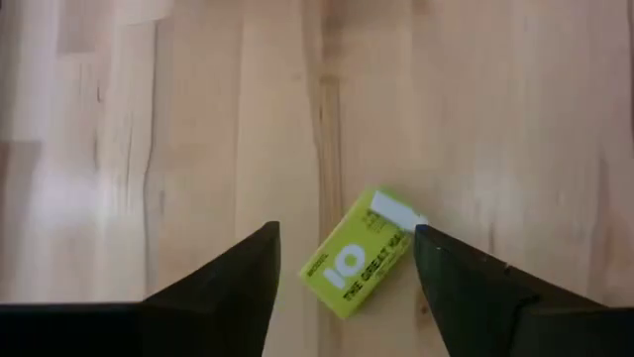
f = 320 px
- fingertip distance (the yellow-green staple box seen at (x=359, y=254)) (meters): 0.032
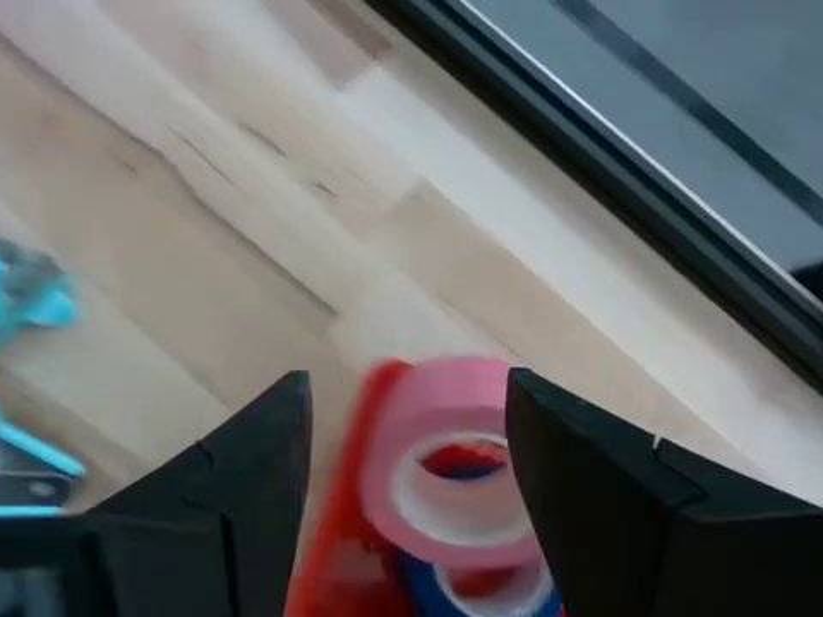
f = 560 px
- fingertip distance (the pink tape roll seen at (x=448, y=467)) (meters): 0.088
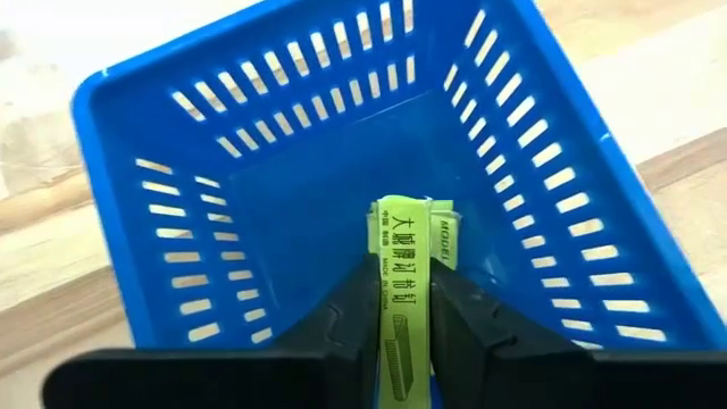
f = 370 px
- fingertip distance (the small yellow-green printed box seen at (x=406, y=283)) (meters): 0.018
